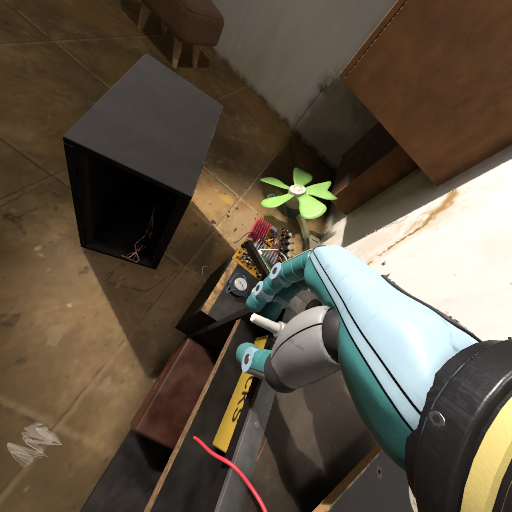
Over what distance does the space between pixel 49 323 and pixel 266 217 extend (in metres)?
0.742

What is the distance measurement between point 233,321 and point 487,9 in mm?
750

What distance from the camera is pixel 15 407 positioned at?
0.375m

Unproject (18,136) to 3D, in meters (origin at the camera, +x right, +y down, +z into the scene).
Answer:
(-0.604, -0.304, 0.554)

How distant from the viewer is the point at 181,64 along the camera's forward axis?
1076mm

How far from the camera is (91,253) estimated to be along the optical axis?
0.532 m

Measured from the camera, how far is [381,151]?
859mm

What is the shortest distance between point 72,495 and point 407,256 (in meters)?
0.840

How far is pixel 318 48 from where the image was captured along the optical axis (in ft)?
3.700

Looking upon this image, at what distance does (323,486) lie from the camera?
0.531 feet

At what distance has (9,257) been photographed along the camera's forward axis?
450mm

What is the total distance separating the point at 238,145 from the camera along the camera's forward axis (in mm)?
1046

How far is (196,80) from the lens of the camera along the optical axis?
1087 millimetres

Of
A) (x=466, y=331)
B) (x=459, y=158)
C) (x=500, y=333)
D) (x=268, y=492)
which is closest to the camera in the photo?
(x=466, y=331)

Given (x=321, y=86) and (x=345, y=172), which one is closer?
(x=345, y=172)

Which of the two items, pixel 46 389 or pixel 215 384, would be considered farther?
pixel 46 389

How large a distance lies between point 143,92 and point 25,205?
38.9 centimetres

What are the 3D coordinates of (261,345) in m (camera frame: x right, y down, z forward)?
(0.007, 0.121, 0.294)

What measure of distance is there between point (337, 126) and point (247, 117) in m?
0.561

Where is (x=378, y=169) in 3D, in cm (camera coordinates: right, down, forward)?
(47.3, -33.4, 84.0)

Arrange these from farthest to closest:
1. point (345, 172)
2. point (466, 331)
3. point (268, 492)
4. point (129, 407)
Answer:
point (345, 172), point (129, 407), point (268, 492), point (466, 331)

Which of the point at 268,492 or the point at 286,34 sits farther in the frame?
the point at 286,34

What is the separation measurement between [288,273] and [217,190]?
2.482 ft
